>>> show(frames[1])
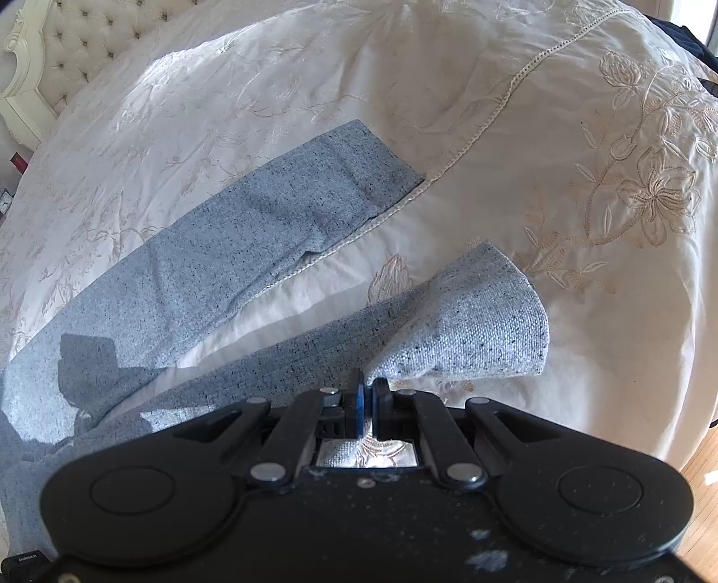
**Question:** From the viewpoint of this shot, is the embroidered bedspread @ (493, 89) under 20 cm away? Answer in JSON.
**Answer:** {"answer": false}

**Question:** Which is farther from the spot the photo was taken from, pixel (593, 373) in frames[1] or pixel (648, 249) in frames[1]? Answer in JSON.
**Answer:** {"answer": "pixel (593, 373) in frames[1]"}

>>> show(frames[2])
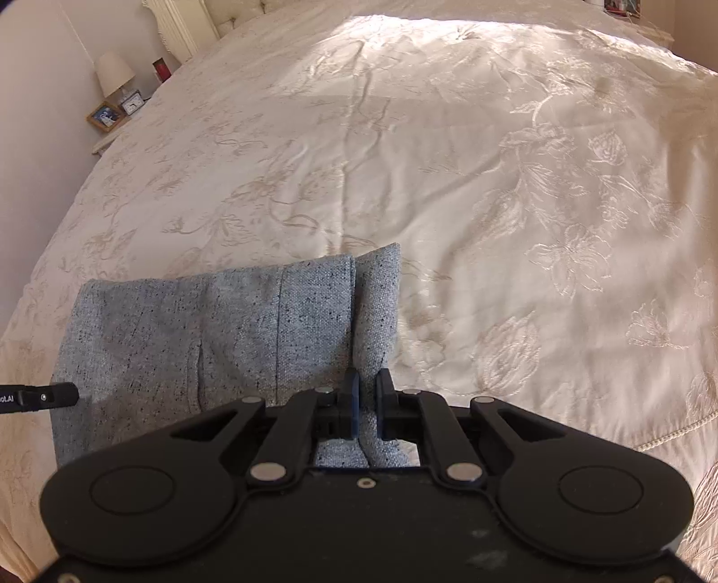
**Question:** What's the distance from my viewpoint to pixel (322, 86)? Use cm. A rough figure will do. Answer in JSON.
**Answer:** {"answer_cm": 53}

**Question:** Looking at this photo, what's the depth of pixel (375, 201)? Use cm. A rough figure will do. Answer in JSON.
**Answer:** {"answer_cm": 32}

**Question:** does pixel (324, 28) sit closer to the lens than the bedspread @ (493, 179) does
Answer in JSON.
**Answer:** {"answer": false}

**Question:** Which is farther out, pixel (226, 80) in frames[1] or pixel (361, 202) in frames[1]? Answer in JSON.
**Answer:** {"answer": "pixel (226, 80) in frames[1]"}

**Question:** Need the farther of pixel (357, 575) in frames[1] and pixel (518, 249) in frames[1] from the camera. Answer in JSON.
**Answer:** {"answer": "pixel (518, 249) in frames[1]"}

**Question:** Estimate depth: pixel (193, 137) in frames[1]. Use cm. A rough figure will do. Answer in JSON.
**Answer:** {"answer_cm": 44}

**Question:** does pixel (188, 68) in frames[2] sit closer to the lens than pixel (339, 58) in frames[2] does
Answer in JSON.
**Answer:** {"answer": false}

